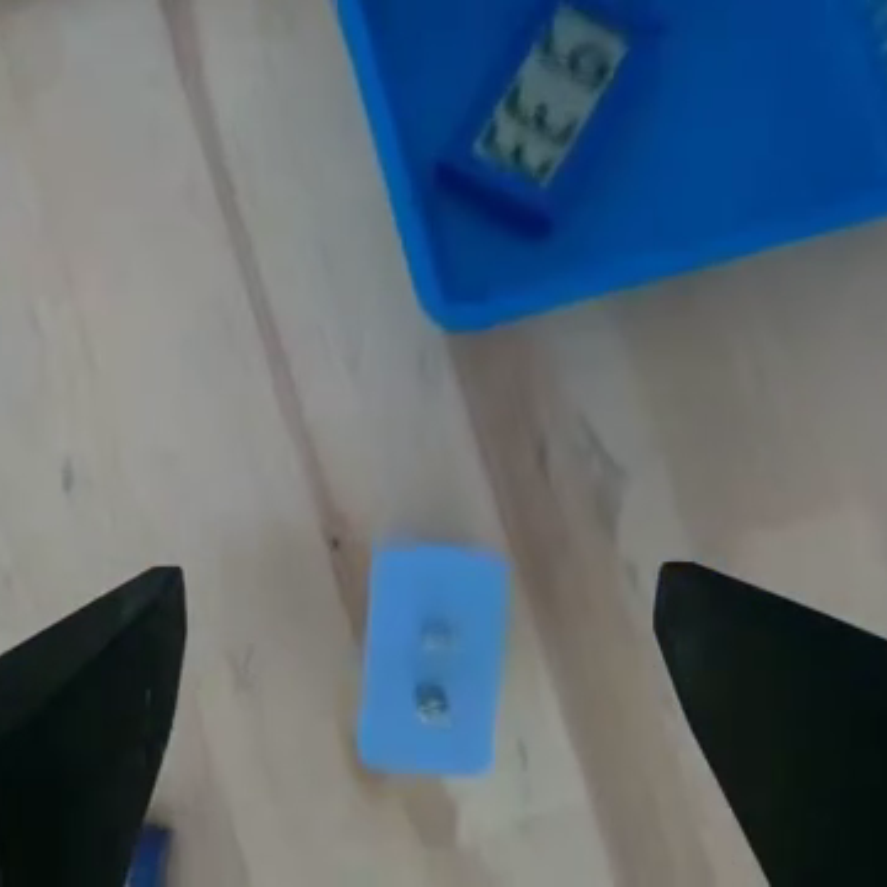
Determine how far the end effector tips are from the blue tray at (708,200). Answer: 15.7 cm, roughly.
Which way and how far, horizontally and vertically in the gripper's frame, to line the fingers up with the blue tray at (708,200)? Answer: It's 8.6 cm right and 4.6 cm up in the gripper's frame.
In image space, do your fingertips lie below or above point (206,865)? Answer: The fingertips appear above point (206,865) in the picture.
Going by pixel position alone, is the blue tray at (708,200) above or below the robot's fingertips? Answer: The blue tray at (708,200) appears above the robot's fingertips in the photo.
